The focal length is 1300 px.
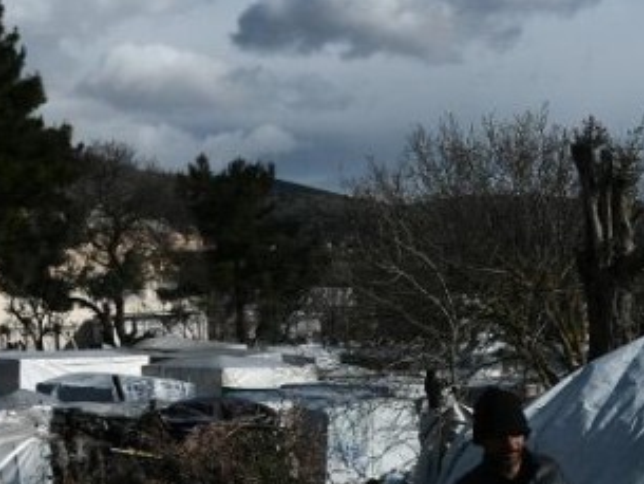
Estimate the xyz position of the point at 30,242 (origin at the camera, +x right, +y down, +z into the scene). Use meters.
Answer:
(-8.11, 0.05, 38.56)

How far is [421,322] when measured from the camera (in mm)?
18228

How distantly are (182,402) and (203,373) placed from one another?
13.4 meters

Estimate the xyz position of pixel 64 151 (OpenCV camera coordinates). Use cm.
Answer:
(-721, -253, 3888)

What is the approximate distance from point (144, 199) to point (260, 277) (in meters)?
5.57

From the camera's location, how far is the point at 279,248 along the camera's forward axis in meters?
45.4

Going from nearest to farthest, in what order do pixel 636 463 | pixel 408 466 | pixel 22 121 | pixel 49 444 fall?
pixel 636 463 → pixel 49 444 → pixel 408 466 → pixel 22 121

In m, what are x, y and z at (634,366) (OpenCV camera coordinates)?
(1.82, 0.72, 7.42)

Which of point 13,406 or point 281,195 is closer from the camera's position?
point 13,406

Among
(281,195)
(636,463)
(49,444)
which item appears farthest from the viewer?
(281,195)

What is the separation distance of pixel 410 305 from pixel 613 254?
7.66m

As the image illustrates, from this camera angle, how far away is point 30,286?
39.9 m

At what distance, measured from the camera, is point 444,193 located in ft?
71.6

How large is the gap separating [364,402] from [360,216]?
5628 mm

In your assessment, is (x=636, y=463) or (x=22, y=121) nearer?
(x=636, y=463)

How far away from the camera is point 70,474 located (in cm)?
1230

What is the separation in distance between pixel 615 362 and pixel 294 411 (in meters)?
5.35

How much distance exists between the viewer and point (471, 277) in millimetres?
18037

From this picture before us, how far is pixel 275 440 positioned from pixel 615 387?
5179mm

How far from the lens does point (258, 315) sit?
46745 mm

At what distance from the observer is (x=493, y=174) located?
22090 millimetres

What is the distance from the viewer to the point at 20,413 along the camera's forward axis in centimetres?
1212

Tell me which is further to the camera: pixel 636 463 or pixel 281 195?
pixel 281 195
